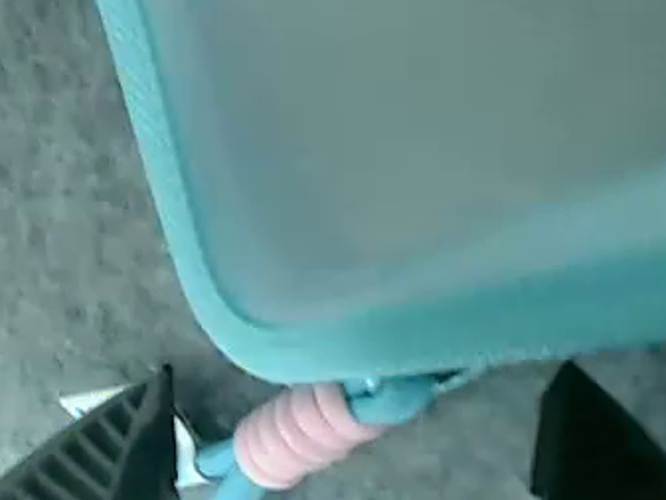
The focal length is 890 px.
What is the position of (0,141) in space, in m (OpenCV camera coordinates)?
(-0.079, -0.026, 0.207)

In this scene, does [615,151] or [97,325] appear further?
[97,325]

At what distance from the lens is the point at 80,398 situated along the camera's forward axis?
210 millimetres

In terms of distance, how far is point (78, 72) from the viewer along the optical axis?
7.42 inches

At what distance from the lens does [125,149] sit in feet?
0.608

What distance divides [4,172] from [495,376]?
5.01 inches

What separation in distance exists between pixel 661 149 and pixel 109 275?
11.7cm

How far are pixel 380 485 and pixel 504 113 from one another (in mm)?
72

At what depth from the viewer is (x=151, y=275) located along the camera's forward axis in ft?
0.620

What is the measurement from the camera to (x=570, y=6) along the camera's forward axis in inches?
5.22

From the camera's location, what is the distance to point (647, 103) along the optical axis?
0.430ft

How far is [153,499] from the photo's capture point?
0.117 meters

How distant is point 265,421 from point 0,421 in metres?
0.104

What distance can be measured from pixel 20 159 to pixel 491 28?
0.119m

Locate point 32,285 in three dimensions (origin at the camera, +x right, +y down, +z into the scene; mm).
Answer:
(-73, 9, 212)

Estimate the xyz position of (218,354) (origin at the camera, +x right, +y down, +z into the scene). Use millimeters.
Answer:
(-24, 22, 183)

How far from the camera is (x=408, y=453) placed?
16.2 cm

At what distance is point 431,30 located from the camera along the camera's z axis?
139mm
